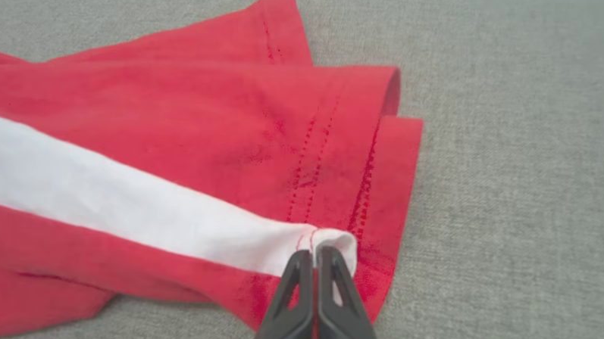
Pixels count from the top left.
> How far from the camera would you say point (x=60, y=23) is, in millimetres?
257
> does the camera sit more than 230 mm from point (x=23, y=324)
Answer yes or no.
no
> Tell me the distance between point (x=60, y=23) and point (x=23, y=324). Give it in millimetres.
208
> From point (x=141, y=39), how far is point (x=0, y=97), in millimetres?
73
> At what distance from the camera does point (x=141, y=39) appear, in millimetres?
206
